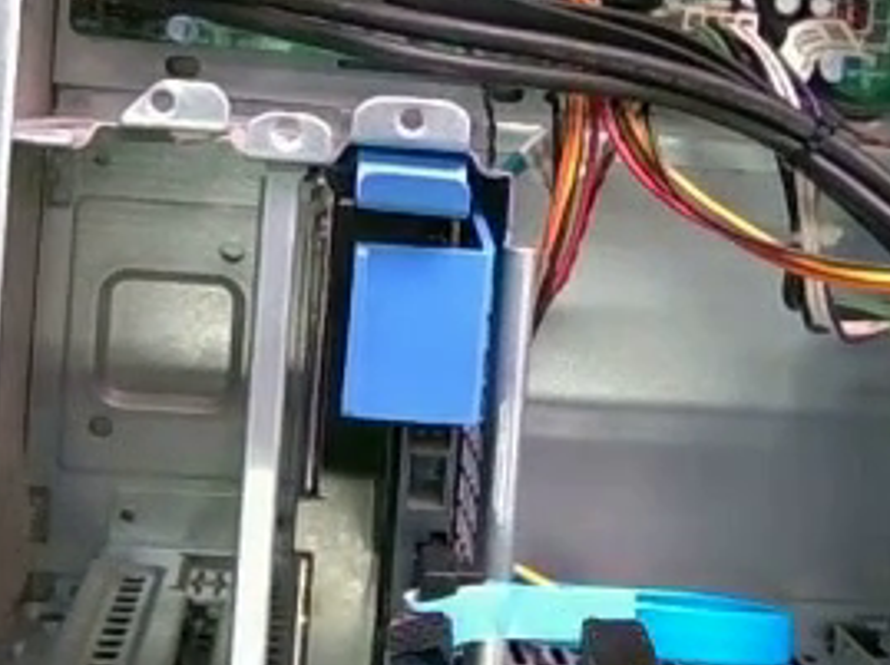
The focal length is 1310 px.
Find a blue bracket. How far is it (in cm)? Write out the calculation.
Position in the image: (418, 299)
Opposite edges: (413, 425), (429, 154)
Span in the image = sqrt((429 - 413)**2 + (425 - 154)**2) = 271 px
True span ~ 4.0 cm
Depth = focal length * true span / span in the image = 1310 * 4.0 / 271 = 19.3 cm
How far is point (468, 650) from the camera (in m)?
0.207
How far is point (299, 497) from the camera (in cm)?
19.8
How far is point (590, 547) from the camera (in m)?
0.359
